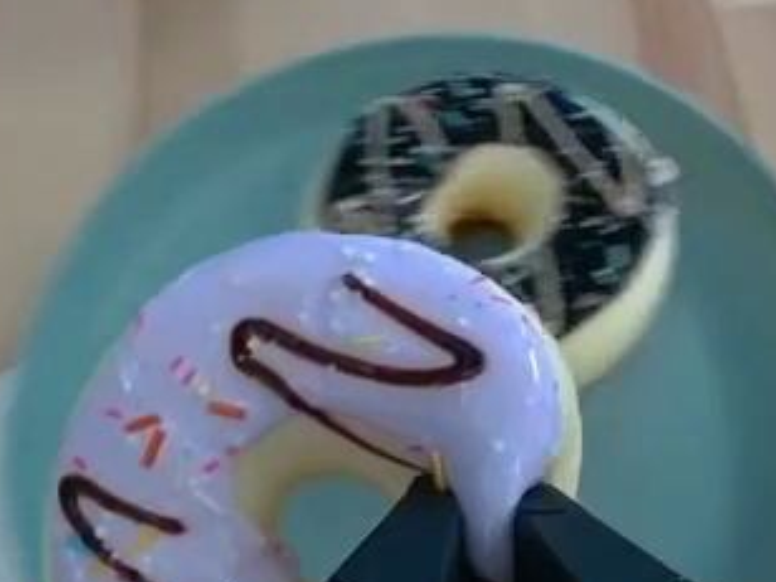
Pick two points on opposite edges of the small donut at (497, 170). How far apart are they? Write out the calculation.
True span ≈ 7.8 cm
Opposite edges: (365, 108), (663, 288)
Span in the image = √((663 − 365)² + (288 − 108)²) = 348 px
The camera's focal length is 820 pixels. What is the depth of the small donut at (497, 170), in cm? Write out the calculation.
Depth = focal length × true span ÷ span in the image = 820 × 7.8 ÷ 348 = 18.4 cm
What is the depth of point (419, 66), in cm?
21.5
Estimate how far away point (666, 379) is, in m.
0.192
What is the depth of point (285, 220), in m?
0.215
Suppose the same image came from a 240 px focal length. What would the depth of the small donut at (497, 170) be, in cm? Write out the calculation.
Depth = focal length × true span ÷ span in the image = 240 × 7.8 ÷ 348 = 5.4 cm
